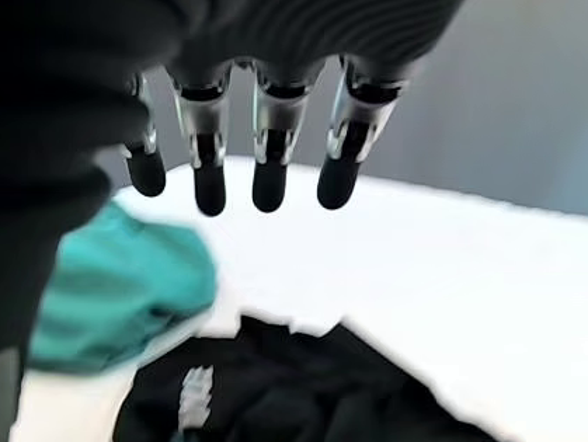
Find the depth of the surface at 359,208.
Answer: 657 millimeters.
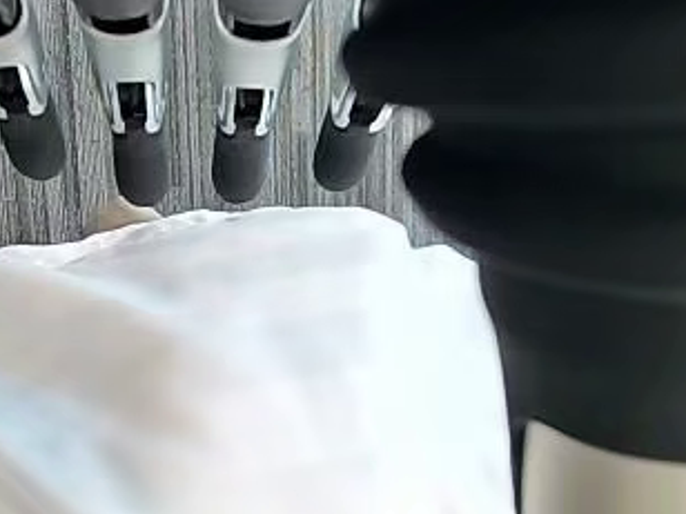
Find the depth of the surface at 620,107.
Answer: 53 millimeters.
